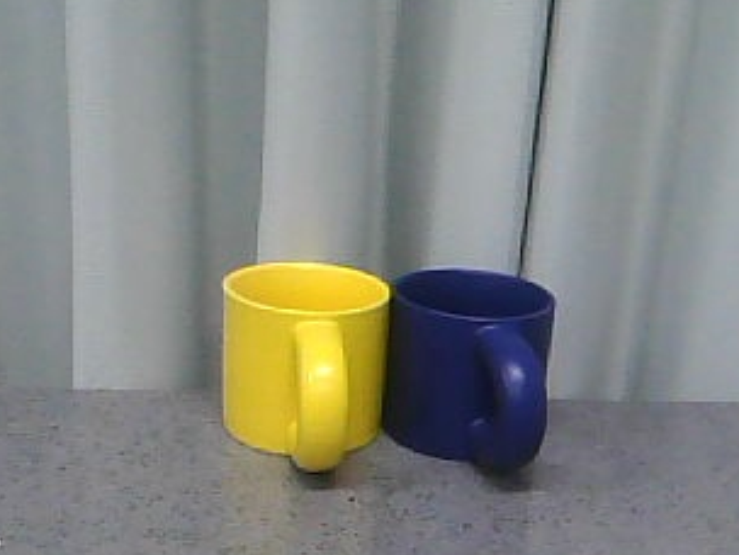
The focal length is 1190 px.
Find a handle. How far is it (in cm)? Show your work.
Location: (504, 436)
Endpoints: (504, 471), (515, 331)
Size in pixels = √((515 − 504)² + (471 − 331)²) = 140 px
Real size ≈ 7.1 cm
Depth = focal length × real size / size in pixels = 1190 × 7.1 / 140 = 60.4 cm
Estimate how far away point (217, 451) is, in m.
0.624
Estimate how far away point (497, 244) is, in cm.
67.7
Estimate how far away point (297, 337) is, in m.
0.584
